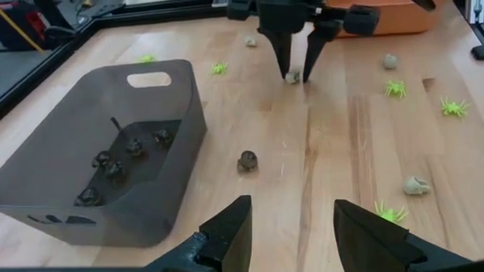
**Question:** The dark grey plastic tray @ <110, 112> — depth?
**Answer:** 36.5 centimeters

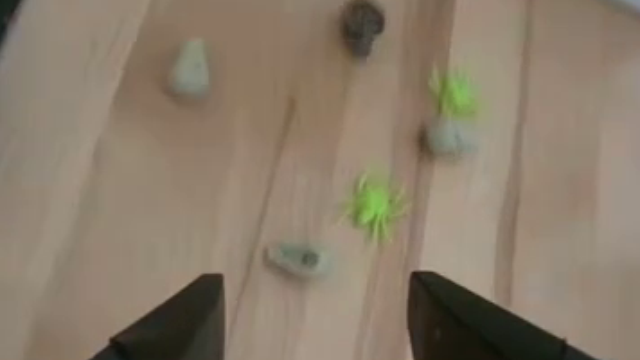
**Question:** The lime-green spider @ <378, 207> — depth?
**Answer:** 24.5 centimeters

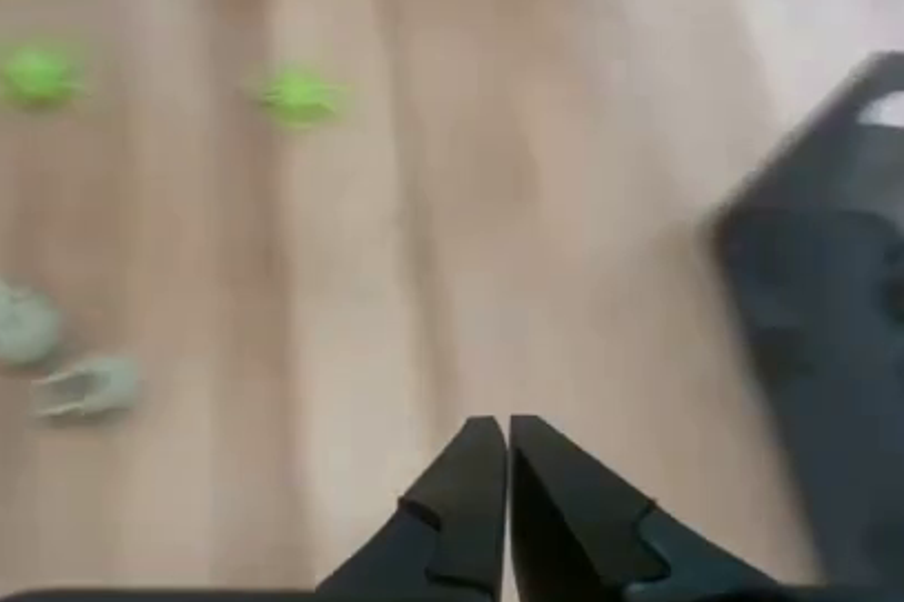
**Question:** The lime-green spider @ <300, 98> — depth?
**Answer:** 24.1 centimeters

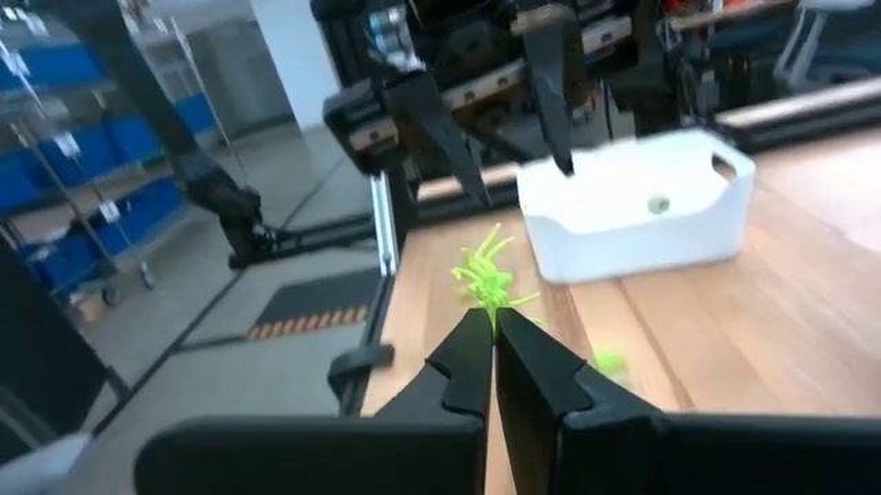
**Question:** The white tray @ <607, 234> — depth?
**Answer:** 39.1 centimeters

